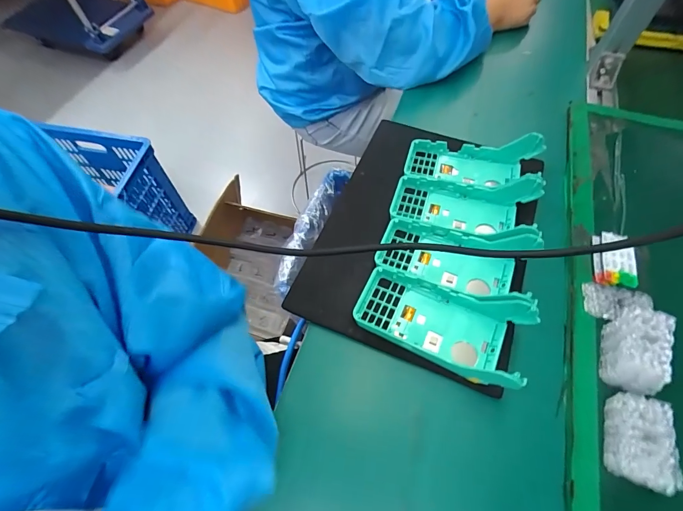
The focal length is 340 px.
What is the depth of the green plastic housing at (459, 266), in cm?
39.4
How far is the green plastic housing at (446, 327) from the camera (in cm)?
35.5
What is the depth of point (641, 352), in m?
0.314
